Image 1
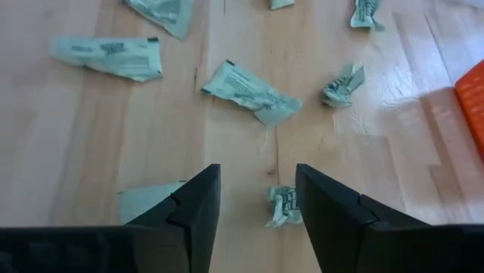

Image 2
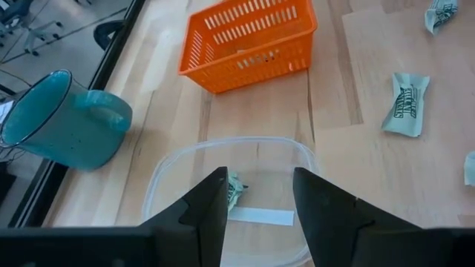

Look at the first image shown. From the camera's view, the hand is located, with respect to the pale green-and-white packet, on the right.
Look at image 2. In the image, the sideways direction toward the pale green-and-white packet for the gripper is right.
